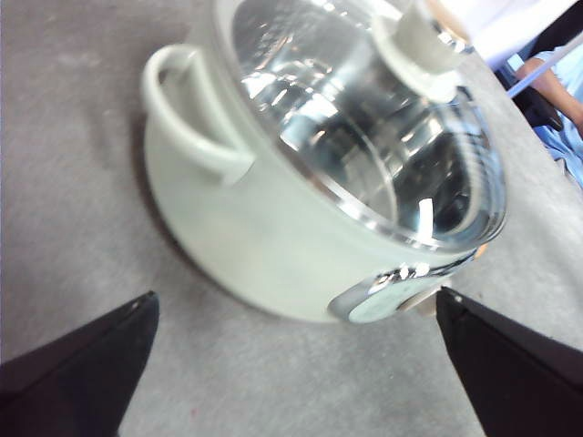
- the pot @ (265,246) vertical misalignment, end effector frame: down: 2.3 cm
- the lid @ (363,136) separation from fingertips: 29.0 cm
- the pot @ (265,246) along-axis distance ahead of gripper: 9.5 cm
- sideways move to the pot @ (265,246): left: 1.8 cm
